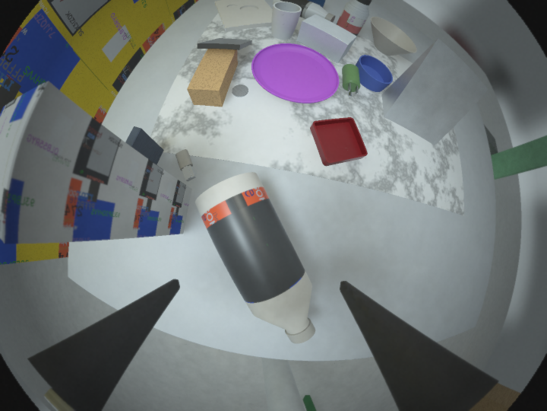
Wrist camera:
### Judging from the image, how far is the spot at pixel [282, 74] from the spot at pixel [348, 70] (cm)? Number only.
10

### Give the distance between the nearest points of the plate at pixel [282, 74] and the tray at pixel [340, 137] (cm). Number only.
3

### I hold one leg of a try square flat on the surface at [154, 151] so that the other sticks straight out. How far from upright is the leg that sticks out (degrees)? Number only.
90

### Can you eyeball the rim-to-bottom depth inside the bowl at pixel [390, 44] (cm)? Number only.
5

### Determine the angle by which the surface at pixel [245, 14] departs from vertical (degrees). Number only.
83

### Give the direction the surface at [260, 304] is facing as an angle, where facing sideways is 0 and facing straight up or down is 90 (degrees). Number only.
58

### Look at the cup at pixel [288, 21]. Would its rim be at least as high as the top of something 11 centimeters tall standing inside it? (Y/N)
N

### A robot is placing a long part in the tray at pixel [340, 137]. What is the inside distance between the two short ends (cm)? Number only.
6

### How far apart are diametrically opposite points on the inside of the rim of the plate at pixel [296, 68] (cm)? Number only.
13

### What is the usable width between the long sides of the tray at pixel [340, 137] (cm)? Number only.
5

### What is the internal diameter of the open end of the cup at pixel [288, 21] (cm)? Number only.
4

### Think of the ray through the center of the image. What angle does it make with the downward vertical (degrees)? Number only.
9

